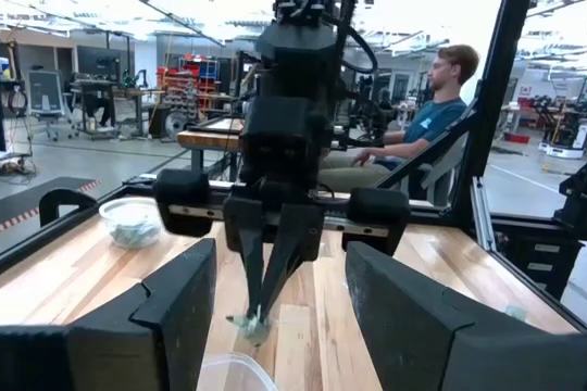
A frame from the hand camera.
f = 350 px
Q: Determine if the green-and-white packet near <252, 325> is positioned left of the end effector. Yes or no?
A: Yes
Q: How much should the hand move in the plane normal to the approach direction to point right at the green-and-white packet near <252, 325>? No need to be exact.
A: 1 centimeter left / 10 centimeters down.
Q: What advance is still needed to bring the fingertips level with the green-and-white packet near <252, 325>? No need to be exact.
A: Approx. 9 centimeters.
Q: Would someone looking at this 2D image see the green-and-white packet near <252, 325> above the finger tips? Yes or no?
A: No.
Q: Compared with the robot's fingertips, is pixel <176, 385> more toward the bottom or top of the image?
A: Pixel <176, 385> is closer to the bottom edge than the robot's fingertips.
